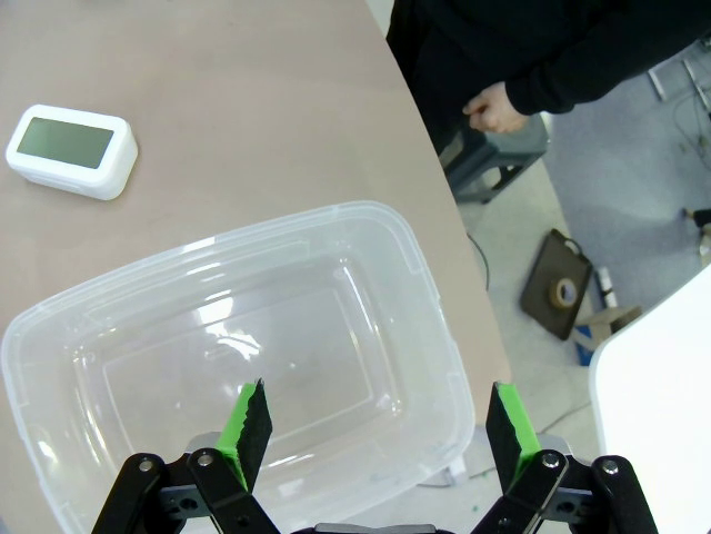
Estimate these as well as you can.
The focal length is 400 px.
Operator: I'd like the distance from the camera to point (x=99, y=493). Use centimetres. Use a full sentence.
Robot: The distance between the lens and point (x=99, y=493) is 28.6cm.
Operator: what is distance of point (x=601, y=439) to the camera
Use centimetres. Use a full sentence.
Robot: Point (x=601, y=439) appears at a camera distance of 45.0cm.
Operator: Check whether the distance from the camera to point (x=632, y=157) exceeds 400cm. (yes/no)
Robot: No
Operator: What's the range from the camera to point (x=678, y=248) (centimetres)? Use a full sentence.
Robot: In camera coordinates, point (x=678, y=248) has a depth of 183.6cm.
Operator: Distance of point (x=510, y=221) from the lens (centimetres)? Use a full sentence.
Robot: The estimated depth of point (x=510, y=221) from the camera is 149.0cm.
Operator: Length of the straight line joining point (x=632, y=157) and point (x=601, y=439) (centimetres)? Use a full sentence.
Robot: The distance from point (x=632, y=157) to point (x=601, y=439) is 204.9cm.
